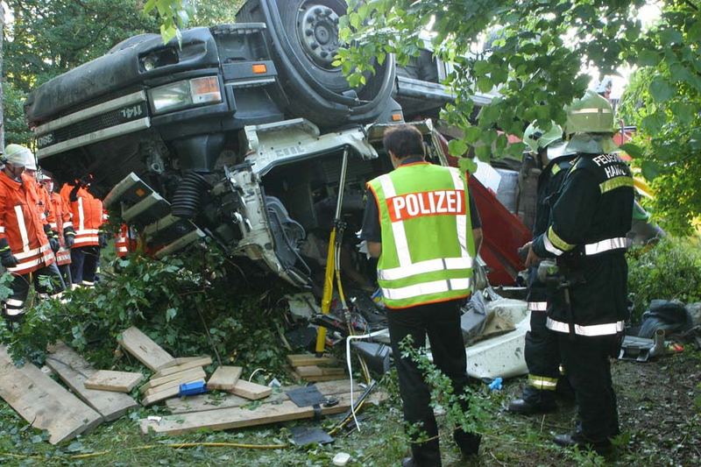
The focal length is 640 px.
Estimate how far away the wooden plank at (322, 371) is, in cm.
423.8
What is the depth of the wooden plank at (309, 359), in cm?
435.9
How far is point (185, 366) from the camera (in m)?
4.051
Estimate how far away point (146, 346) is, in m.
4.160
